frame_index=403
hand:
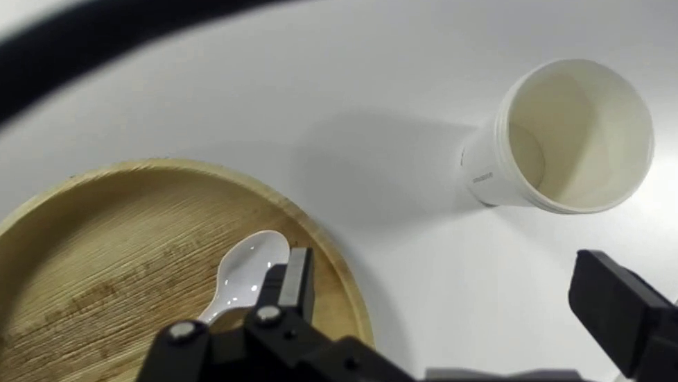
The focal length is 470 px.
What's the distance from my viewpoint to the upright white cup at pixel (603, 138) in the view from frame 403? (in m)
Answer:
0.277
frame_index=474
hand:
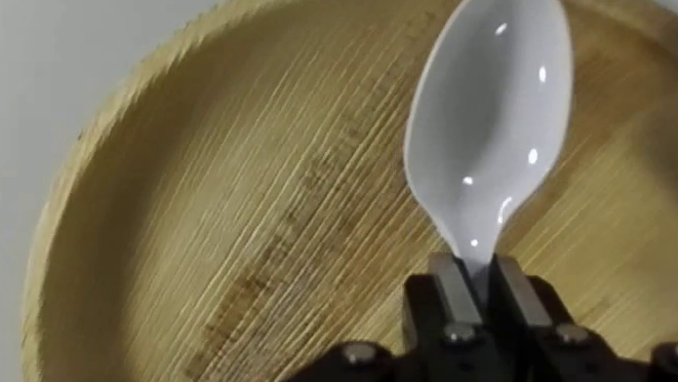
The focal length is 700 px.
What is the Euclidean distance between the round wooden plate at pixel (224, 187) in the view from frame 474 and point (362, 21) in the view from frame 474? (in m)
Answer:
0.070
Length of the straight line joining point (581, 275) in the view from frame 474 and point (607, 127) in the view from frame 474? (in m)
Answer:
0.049
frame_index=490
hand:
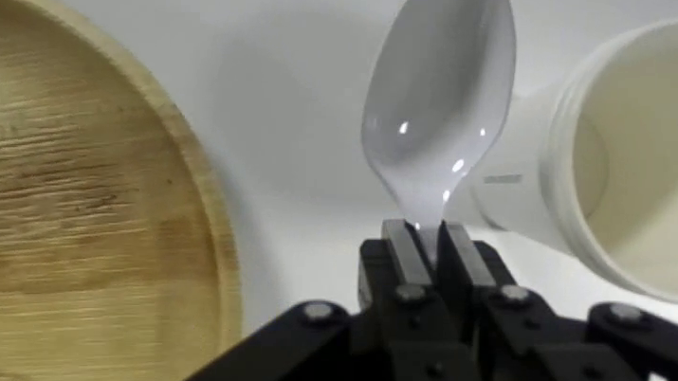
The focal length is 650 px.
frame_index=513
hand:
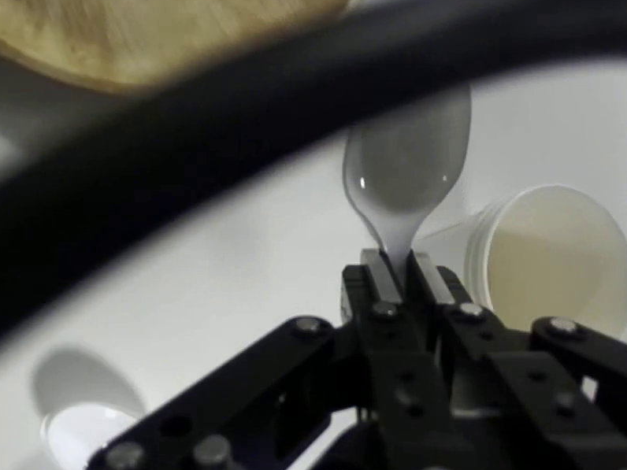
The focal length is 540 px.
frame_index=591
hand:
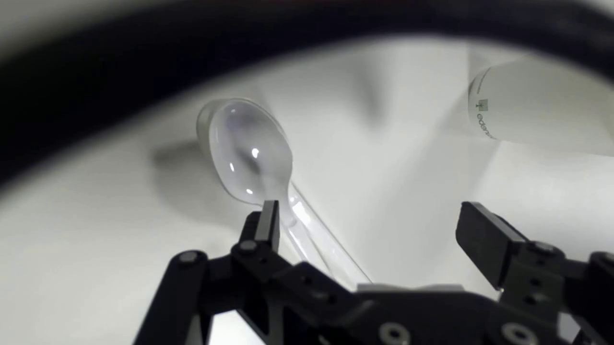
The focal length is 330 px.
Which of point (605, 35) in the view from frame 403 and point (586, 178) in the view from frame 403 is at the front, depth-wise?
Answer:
point (586, 178) in the view from frame 403
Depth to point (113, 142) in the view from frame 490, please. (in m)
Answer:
0.243
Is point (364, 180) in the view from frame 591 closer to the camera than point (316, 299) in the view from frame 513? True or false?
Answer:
True
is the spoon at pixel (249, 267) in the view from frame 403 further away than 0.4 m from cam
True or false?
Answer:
False
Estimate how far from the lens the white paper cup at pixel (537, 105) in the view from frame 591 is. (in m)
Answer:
0.192
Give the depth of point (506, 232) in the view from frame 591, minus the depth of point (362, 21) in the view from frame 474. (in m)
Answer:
-0.086
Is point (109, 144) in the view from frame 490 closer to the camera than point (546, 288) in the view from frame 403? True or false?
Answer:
True
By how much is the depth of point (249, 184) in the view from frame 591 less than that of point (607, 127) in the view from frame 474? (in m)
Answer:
0.055
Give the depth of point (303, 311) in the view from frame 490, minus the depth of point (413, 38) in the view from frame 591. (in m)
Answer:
-0.086
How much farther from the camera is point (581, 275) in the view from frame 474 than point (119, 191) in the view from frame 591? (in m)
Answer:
0.082
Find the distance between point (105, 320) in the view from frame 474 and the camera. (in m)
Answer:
0.238
